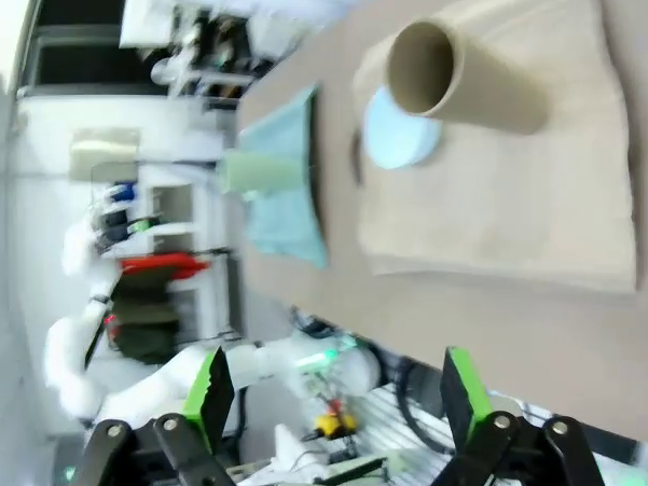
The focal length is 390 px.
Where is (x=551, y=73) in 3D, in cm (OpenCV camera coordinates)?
(23.2, -17.5, 32.6)

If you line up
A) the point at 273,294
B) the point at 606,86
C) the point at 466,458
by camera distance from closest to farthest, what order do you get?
1. the point at 466,458
2. the point at 606,86
3. the point at 273,294

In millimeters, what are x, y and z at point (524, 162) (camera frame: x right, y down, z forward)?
(211, -86, 367)

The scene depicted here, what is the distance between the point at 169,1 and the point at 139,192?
2152 millimetres

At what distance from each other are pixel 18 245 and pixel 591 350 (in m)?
4.704

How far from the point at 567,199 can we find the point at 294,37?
8.740ft

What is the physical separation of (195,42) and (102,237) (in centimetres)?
233.7

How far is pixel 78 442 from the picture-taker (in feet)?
11.318

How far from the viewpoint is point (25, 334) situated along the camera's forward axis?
132.39 inches

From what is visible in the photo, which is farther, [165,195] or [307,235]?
[165,195]

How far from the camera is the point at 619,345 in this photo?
28.6cm

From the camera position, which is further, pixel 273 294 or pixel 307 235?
pixel 273 294

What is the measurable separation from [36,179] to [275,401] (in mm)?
3459

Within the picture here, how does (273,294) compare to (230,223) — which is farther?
(230,223)

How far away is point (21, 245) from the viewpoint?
11.000 ft

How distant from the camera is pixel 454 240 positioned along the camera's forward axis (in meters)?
0.455

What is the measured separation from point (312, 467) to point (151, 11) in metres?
3.232

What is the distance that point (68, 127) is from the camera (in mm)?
3543

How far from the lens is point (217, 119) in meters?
4.337

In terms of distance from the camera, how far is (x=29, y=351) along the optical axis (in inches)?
133.28

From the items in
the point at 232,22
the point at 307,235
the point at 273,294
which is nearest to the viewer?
the point at 307,235

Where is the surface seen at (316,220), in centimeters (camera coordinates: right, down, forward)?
(-1.5, -4.5, 77.2)

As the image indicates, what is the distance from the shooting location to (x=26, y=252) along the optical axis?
338.5 cm
